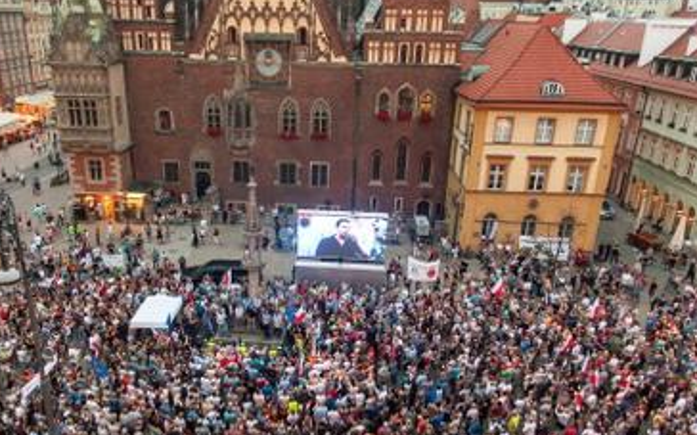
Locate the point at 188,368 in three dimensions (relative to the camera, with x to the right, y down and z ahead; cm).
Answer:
(-567, 533, 2034)

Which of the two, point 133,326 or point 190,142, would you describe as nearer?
point 133,326

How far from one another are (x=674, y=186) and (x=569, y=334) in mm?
21579

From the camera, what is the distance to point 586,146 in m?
34.0

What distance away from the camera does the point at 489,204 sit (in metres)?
35.3

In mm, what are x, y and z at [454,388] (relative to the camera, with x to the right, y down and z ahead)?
(3580, 5827, 20414)

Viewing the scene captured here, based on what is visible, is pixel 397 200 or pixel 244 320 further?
pixel 397 200

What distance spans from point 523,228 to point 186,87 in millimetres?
23495

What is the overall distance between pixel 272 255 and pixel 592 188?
1887cm

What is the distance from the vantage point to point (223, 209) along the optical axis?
40860 mm

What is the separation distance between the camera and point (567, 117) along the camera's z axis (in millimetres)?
33574

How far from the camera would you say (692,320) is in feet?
85.9

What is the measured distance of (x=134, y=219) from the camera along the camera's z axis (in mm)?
38847

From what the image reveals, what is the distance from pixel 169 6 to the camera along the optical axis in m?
37.4

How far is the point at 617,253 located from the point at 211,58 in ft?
91.8

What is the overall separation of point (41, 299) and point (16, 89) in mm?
49541

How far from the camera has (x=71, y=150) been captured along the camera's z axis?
123 ft

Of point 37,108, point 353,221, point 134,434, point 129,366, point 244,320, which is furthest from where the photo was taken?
point 37,108

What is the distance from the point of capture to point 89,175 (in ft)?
126

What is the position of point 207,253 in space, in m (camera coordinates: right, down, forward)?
(-8.52, 2.18, 34.78)

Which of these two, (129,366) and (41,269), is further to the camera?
(41,269)

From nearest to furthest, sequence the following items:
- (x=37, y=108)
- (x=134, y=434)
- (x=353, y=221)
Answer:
(x=134, y=434) → (x=353, y=221) → (x=37, y=108)

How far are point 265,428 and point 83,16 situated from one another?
29.7 metres
